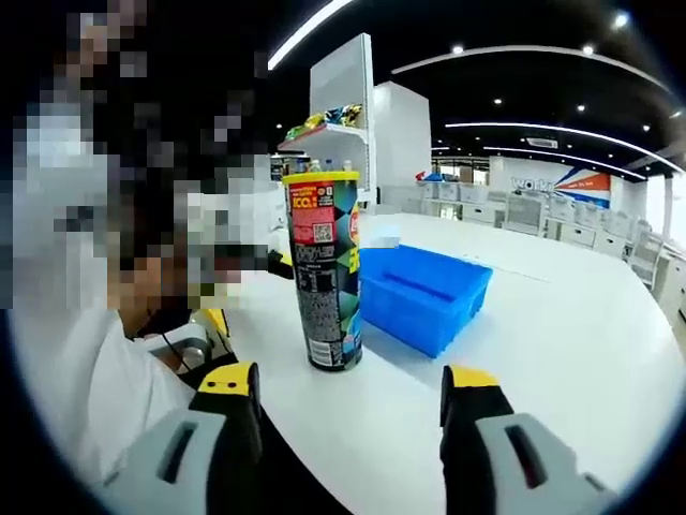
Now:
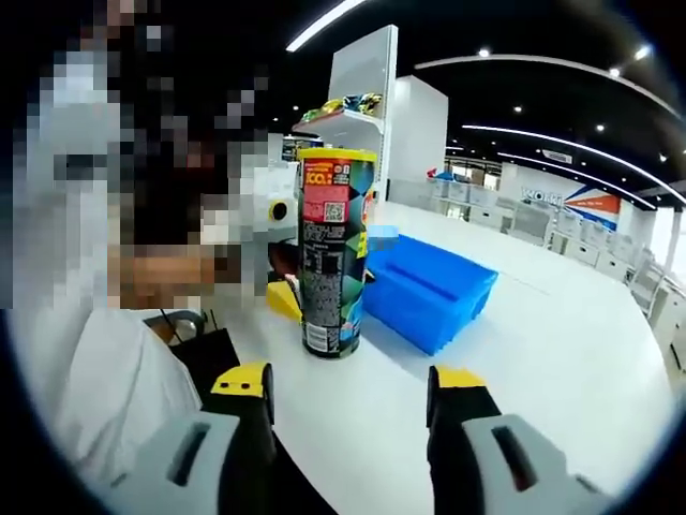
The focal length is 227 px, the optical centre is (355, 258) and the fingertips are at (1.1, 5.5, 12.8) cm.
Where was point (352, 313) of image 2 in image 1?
[352, 326]
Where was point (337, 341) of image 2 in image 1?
[340, 355]
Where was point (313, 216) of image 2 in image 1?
[303, 238]
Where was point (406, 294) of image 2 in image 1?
[403, 301]
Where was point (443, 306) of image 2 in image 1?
[440, 308]
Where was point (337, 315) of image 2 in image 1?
[337, 330]
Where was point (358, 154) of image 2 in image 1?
[339, 174]
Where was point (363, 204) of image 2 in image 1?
[350, 221]
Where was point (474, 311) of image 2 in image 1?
[472, 310]
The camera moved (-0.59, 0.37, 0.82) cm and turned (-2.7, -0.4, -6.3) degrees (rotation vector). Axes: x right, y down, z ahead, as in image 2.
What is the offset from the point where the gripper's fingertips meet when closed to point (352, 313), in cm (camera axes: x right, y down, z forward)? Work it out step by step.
Match in image 1: (352, 326)
Lens distortion: small
Without the rotation = (352, 326) rotated by (2.7, 0.4, 6.3) degrees = (347, 314)
Parallax in x = 347 - 352 = -5 px, too small to triangulate
Estimated depth ≈ 21.6 cm
Right of the camera ≈ -0.3 cm
Down from the camera ≈ 5.4 cm
From the fingertips = (right, down, depth) - fingertips = (-0.3, 5.4, 21.6) - (1.1, 5.5, 12.8) = (-1.4, -0.1, 8.8) cm
Between the fingers? no
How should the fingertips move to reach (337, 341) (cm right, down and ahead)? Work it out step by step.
Match in image 1: (340, 355)
Lens distortion: small
Without the rotation = (340, 355) rotated by (2.7, 0.4, 6.3) degrees = (332, 340)
Parallax in x = 332 - 337 = -5 px, too small to triangulate
Estimated depth ≈ 21.8 cm
Right of the camera ≈ -1.9 cm
Down from the camera ≈ 8.4 cm
From the fingertips = (right, down, depth) - fingertips = (-1.9, 8.4, 21.8) - (1.1, 5.5, 12.8) = (-3.0, 2.9, 9.0) cm
Between the fingers? no
